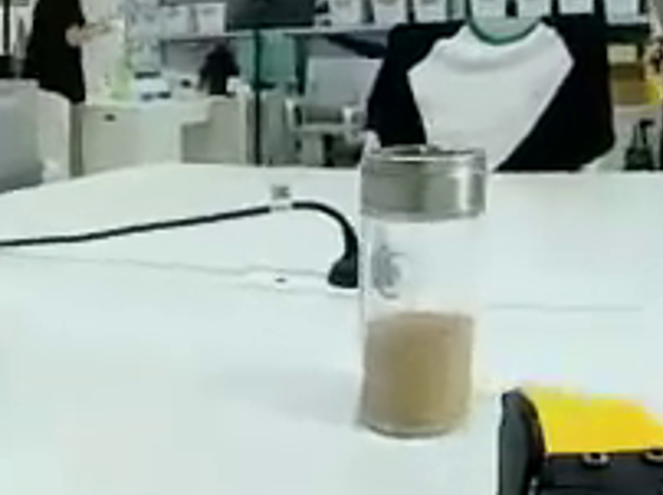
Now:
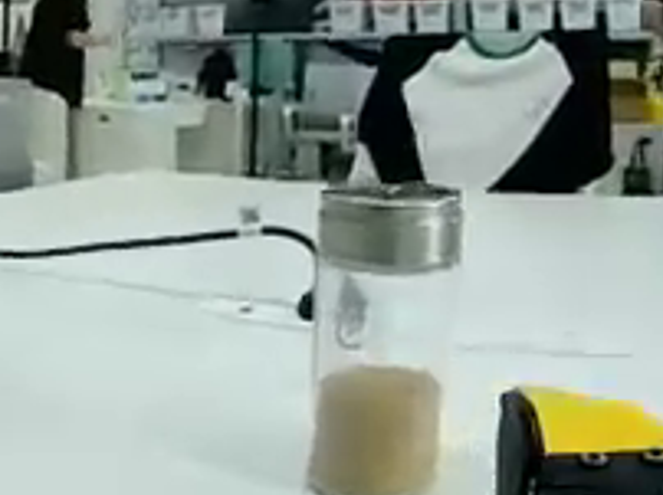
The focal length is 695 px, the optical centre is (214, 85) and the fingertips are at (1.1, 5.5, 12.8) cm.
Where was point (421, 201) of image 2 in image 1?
[450, 156]
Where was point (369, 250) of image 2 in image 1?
[405, 201]
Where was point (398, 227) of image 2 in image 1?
[431, 179]
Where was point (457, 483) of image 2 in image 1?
[487, 419]
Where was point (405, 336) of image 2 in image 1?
[439, 283]
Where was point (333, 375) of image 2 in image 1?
[375, 320]
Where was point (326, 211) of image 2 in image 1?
[366, 168]
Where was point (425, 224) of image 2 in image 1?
[454, 176]
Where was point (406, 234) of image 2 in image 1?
[438, 185]
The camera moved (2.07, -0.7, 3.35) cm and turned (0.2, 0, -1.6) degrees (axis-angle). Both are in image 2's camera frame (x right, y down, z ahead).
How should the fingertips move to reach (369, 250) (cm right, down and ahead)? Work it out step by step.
Same point in image 1: (405, 201)
Lens distortion: small
Without the rotation = (405, 201) rotated by (-0.2, 0, 1.6) degrees = (402, 209)
Disparity in y = 209 - 250 = -41 px
Pixels from centre = 209 - 85 = 124 px
Depth = (focal length * move down - pixels from centre * move ahead) / disparity = (695 * (-0.7) - 124 * 3.35) / (-41) = (-486.5 - 415.4) / (-41) = -901.9 / (-41) = 22.0 cm
Right of the camera ≈ 5.1 cm
Down from the camera ≈ 5.4 cm
Offset = (right, down, depth) - fingertips = (5.1, 5.4, 22.0) - (1.1, 5.5, 12.8) = (4.0, -0.1, 9.2) cm
Would closing now pinch that exact spot? no
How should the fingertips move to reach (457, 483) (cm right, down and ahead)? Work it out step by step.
Same point in image 1: (487, 419)
Lens distortion: too large to triangulate
Estimated depth ≈ 23.6 cm
Right of the camera ≈ 9.9 cm
Down from the camera ≈ 16.2 cm
Offset = (right, down, depth) - fingertips = (9.9, 16.2, 23.6) - (1.1, 5.5, 12.8) = (8.8, 10.7, 10.8) cm
Would closing now pinch that exact spot? no
